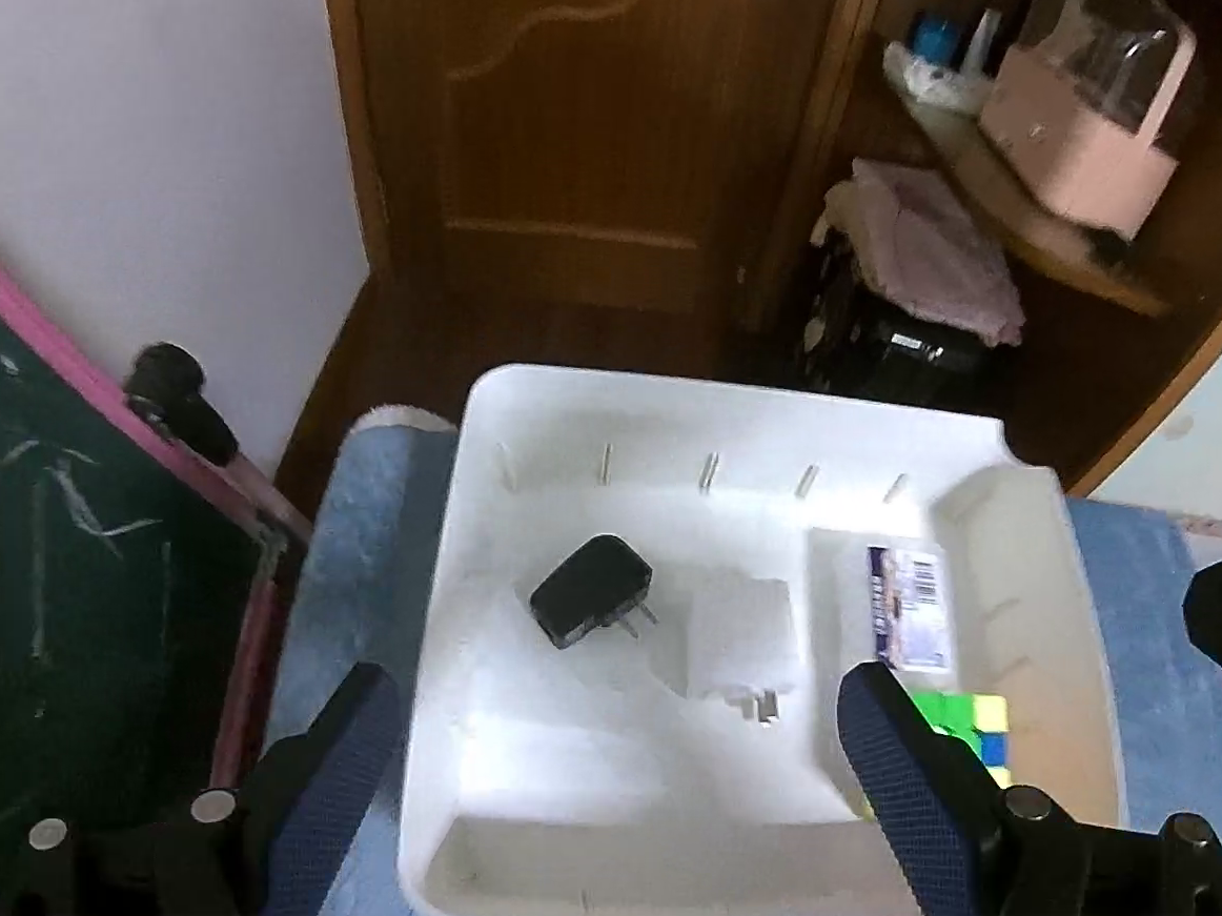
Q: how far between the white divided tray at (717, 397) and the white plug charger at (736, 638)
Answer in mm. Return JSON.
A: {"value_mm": 116}
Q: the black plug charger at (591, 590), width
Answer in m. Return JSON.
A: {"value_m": 0.042}
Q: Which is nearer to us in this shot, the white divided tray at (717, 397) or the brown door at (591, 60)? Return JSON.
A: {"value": "white divided tray"}
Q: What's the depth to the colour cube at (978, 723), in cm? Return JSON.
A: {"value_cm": 25.3}
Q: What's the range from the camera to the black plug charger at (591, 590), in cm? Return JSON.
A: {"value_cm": 31.0}
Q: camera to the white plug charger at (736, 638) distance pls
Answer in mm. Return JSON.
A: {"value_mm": 299}
